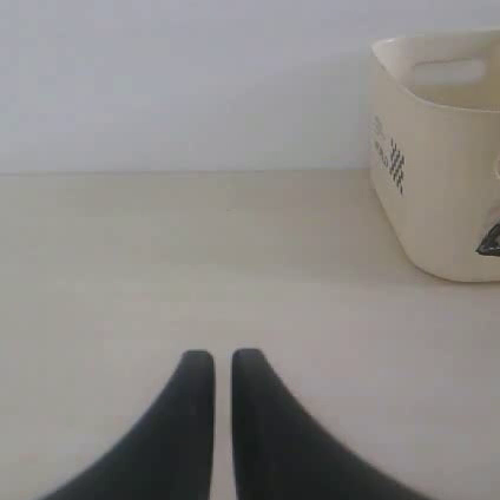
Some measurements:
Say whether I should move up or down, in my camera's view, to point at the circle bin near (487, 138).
Up.
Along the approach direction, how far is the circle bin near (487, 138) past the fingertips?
Approx. 276 mm.
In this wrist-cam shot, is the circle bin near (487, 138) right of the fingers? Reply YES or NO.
YES.
